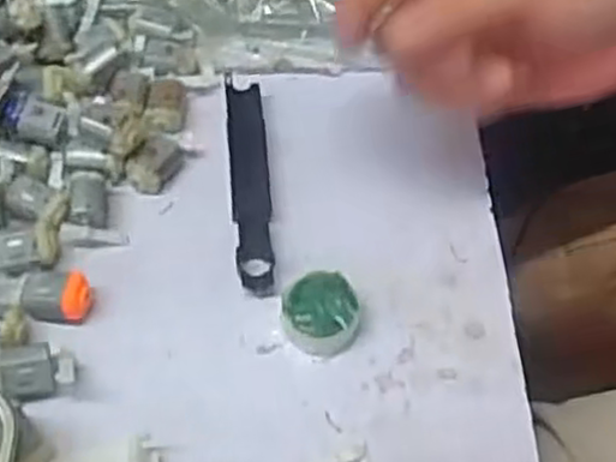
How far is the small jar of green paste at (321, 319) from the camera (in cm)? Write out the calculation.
Edges: (322, 270), (323, 357)
Real size: about 3.7 cm
Apparent size = sqrt((323 - 322)^2 + (357 - 270)^2) = 87 px
Focal length: about 870 px
Depth = focal length * real size / apparent size = 870 * 3.7 / 87 = 37.0 cm
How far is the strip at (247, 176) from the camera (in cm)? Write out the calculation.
Edges: (244, 86), (258, 296)
Real size: about 10.3 cm
Apparent size = sqrt((258 - 244)^2 + (296 - 86)^2) = 210 px
Depth = focal length * real size / apparent size = 870 * 10.3 / 210 = 42.7 cm
